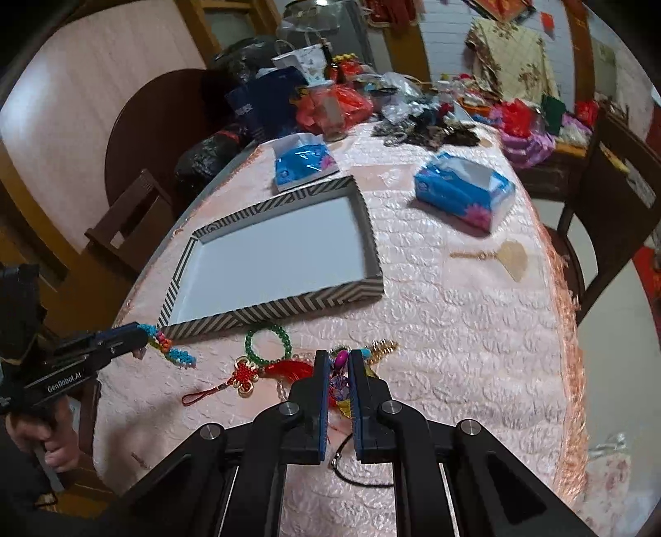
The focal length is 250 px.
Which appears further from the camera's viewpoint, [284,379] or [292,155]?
[292,155]

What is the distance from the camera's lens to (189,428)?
247 millimetres

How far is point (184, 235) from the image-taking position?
534 mm

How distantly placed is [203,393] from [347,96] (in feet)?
2.540

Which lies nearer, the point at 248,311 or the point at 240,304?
the point at 248,311

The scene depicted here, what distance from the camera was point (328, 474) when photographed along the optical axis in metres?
0.188

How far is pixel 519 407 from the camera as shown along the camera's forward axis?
16.9 centimetres

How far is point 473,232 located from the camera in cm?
30.1

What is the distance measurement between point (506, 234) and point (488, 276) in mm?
84

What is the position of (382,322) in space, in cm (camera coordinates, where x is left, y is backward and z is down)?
(-5.3, -26.8, 3.1)

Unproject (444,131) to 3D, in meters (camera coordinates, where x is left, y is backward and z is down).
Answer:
(-0.250, -0.447, -0.362)

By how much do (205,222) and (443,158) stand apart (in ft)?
1.686

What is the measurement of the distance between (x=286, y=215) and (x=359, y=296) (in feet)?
0.770

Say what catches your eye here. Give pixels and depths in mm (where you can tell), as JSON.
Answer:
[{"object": "red knot charm", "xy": [246, 376], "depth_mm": 269}, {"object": "multicoloured bead bracelet", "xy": [341, 382]}, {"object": "green bead bracelet", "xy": [267, 343]}, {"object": "striped tray", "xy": [273, 312], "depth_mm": 292}, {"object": "small fan", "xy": [510, 258], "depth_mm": 259}]

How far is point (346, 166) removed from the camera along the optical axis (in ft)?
1.616

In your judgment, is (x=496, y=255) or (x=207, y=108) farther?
(x=207, y=108)

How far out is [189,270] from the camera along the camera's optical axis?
1.369 feet

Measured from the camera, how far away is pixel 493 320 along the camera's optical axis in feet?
0.748
